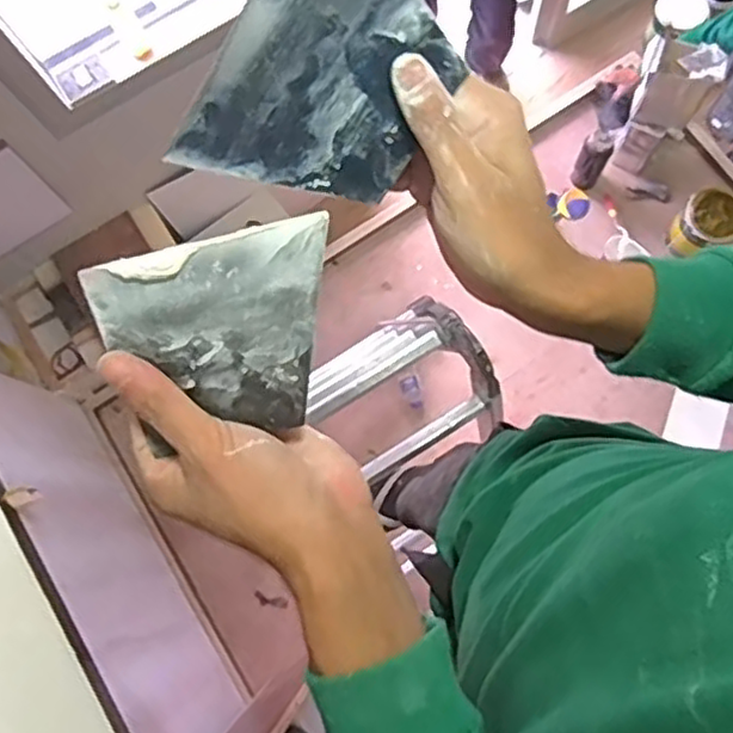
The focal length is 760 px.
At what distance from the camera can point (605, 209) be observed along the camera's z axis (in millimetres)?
2121

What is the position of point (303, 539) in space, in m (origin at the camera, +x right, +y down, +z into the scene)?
(-0.028, 0.076, 0.348)

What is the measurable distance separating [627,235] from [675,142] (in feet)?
1.280

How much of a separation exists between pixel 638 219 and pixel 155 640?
159.6 cm

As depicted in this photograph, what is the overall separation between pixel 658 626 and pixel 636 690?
0.081 feet

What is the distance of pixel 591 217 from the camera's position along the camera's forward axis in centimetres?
215.7

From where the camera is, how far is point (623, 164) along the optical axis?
83.95 inches

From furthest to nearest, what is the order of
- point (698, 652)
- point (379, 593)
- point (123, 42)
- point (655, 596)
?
point (123, 42) → point (379, 593) → point (655, 596) → point (698, 652)

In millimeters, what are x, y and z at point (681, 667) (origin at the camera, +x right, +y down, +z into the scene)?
(107, 101, 265)

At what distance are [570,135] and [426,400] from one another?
87.5 cm

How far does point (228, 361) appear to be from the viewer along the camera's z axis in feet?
1.188

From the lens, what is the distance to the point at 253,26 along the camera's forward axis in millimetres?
330

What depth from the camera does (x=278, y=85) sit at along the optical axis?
0.344m

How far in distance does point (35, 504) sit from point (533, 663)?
1.298 m

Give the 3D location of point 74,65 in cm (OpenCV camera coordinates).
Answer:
(-60.0, -62.4, 154.3)

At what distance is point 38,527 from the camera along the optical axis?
1449mm

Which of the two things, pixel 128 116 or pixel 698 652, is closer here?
pixel 698 652

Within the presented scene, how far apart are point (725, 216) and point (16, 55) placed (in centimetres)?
167.6

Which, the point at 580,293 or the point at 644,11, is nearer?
the point at 580,293

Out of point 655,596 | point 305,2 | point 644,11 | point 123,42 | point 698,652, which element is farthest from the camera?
point 644,11

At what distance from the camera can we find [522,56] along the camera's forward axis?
2488mm

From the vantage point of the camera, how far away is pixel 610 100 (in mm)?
2087
